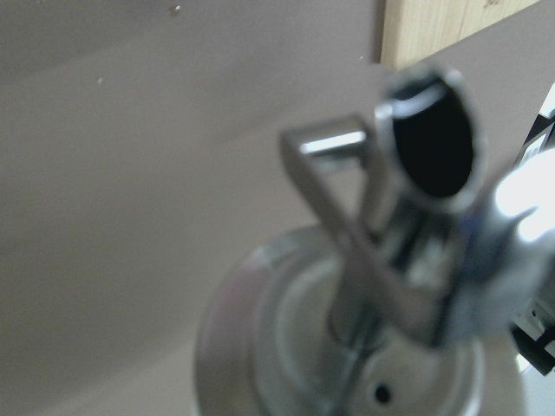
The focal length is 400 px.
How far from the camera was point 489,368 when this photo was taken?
0.212 m

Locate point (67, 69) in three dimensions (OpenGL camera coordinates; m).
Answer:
(-0.100, 0.065, -0.189)

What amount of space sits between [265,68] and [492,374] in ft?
0.712

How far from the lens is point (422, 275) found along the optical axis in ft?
0.435

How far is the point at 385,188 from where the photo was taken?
0.400 ft

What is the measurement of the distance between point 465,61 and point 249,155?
0.741 ft

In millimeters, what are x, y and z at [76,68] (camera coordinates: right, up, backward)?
(-97, 66, -191)

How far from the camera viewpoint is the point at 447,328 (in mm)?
134

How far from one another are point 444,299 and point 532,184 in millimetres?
45

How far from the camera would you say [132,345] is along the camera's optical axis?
0.362 metres

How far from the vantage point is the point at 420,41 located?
0.288m

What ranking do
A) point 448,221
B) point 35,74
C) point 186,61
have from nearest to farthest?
point 448,221, point 35,74, point 186,61

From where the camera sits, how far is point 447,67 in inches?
13.95

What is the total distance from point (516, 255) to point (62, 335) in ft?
1.014

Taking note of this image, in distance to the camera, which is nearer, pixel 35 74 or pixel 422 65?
pixel 35 74

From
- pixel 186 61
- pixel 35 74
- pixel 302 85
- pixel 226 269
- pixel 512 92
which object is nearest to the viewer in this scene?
pixel 35 74

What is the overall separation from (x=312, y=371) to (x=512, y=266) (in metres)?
0.101

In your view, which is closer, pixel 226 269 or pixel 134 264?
pixel 134 264

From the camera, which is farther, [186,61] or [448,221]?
[186,61]

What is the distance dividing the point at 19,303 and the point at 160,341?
14.9 cm

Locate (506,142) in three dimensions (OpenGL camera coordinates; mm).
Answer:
(307, 86, -538)

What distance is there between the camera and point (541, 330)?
0.838m

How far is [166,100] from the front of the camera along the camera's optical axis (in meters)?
0.227
